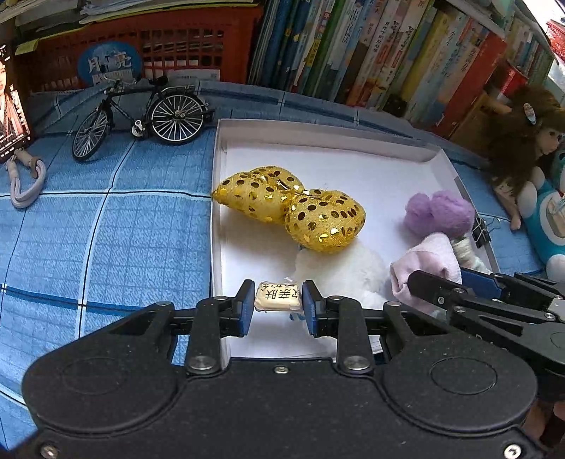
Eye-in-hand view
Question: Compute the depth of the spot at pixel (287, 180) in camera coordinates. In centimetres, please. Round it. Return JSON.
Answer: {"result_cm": 21}

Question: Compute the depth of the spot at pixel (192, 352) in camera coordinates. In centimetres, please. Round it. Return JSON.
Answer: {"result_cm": 6}

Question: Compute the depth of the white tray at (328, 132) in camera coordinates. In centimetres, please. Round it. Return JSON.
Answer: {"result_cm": 28}

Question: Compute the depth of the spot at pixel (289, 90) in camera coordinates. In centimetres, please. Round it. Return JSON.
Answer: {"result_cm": 33}

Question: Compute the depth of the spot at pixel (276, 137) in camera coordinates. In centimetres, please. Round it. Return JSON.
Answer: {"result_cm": 27}

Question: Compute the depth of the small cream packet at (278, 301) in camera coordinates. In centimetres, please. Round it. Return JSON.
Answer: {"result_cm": 14}

